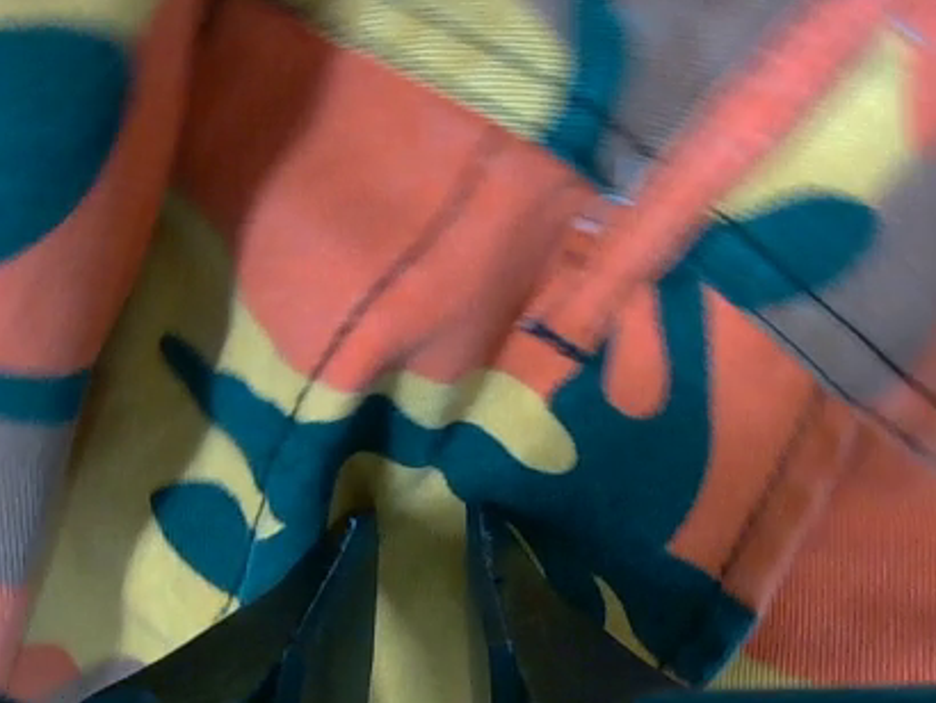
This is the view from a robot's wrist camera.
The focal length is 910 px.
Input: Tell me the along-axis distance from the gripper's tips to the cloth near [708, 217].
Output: 12 mm
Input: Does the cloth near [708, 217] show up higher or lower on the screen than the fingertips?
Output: higher
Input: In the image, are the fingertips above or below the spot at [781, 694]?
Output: above
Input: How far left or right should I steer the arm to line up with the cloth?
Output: 38 mm to the right
